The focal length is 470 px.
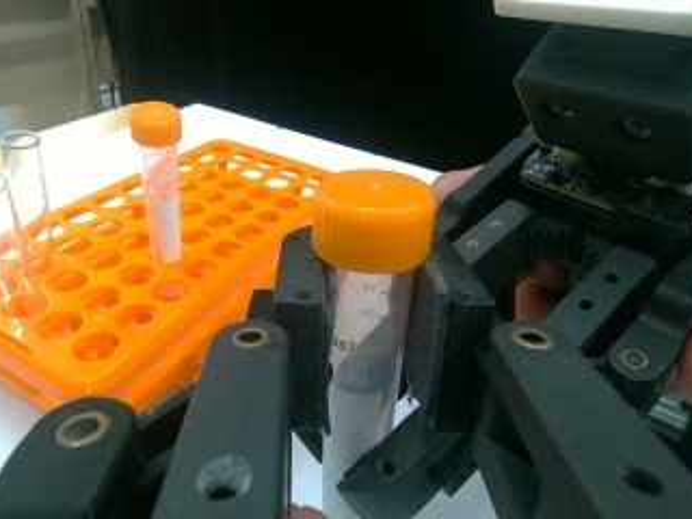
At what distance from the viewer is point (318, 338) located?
0.080 meters

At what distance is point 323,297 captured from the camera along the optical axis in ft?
0.272

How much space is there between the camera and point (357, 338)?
9.0 centimetres

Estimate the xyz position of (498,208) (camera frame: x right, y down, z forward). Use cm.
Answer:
(4.6, -1.5, 14.6)

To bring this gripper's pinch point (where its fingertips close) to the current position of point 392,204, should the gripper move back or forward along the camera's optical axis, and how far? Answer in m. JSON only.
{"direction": "back", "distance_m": 0.026}

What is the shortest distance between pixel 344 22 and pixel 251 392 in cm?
117.0

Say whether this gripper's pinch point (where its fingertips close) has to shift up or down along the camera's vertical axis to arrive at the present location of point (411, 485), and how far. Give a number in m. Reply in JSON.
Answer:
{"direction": "down", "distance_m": 0.047}

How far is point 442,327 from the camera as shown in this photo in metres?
0.080

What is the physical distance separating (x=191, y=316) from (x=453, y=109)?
959 millimetres

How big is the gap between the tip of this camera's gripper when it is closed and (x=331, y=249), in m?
0.024

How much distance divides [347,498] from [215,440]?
0.060 meters

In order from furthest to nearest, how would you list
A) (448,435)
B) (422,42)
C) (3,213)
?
1. (422,42)
2. (3,213)
3. (448,435)

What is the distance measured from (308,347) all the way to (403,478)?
0.132ft

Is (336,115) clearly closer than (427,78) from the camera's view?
No

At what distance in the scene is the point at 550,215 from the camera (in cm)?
14.4

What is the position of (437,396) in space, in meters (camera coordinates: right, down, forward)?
(0.016, 0.023, 0.081)

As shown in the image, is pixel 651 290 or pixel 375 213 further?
pixel 651 290

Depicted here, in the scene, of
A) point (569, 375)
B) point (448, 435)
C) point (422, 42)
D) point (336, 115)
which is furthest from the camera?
point (336, 115)

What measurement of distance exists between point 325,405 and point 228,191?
249 millimetres

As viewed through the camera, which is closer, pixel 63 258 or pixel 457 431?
pixel 457 431

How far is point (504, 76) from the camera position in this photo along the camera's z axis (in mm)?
976

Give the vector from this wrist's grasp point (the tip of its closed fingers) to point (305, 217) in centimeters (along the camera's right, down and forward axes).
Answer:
(-2.8, -2.9, 18.9)

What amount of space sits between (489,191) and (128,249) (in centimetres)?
18.6

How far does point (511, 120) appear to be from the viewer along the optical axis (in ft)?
3.296

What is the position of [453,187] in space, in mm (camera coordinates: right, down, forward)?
(40, -27, 179)

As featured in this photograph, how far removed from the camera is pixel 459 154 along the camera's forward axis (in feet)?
3.574

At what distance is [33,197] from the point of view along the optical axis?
0.196 metres
